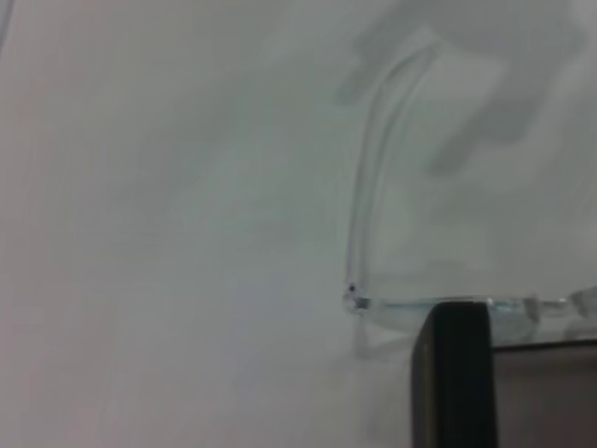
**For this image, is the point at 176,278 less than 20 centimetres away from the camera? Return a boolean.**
false

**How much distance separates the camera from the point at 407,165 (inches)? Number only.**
14.0

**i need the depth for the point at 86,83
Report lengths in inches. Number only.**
19.2

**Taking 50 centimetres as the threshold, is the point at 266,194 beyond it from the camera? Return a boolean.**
false

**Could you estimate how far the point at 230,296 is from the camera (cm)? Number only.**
36.8

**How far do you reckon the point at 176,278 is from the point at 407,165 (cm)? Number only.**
13.5

